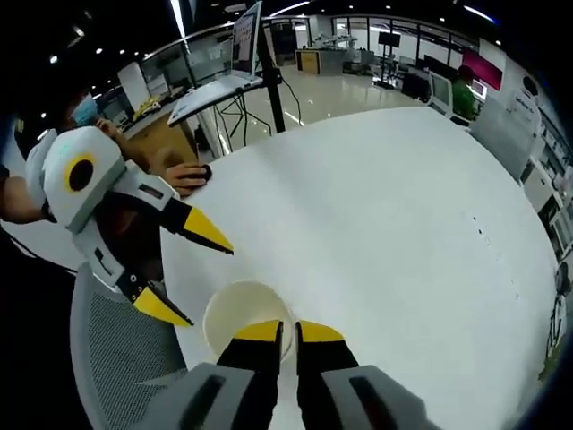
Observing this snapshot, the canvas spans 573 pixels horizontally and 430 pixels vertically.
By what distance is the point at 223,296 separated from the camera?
134mm

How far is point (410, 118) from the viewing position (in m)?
0.504

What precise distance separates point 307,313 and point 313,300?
0.063 feet

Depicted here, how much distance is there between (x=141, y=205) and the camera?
4.95 inches

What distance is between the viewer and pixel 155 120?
1.060 metres

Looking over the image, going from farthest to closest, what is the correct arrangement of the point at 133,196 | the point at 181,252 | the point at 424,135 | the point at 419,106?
the point at 419,106, the point at 424,135, the point at 181,252, the point at 133,196

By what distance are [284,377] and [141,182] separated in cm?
26.9

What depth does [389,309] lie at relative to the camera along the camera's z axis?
215 millimetres

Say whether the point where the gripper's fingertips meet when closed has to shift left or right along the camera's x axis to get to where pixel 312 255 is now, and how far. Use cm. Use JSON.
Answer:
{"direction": "right", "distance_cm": 2.6}

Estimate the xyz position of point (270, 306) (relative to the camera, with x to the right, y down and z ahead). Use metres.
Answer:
(-0.012, 0.054, 0.122)

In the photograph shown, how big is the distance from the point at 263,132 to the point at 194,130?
791 mm

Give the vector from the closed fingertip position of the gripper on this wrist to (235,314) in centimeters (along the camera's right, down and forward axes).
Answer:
(-5.1, 1.0, 0.1)

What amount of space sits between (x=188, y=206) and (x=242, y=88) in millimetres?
398

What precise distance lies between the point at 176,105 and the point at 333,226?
629 millimetres

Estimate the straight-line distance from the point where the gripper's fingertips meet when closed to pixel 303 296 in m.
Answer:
0.122

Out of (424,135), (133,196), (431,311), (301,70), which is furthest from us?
(301,70)

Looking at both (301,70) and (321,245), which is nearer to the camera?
(321,245)

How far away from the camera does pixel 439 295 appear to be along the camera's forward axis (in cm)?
20.8

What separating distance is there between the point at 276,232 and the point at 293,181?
0.393 ft

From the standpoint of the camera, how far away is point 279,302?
0.394ft

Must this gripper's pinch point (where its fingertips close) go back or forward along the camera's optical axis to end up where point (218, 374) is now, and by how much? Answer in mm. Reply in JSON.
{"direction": "back", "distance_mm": 82}

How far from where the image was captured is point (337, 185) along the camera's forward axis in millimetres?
344

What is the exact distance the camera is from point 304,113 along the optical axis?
2.093m

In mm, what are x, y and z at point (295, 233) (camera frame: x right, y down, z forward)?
(12, 8, 299)

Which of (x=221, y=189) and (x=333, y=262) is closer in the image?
(x=333, y=262)

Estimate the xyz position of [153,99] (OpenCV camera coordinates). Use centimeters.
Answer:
(-135.3, -129.9, 119.0)

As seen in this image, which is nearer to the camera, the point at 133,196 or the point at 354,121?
the point at 133,196
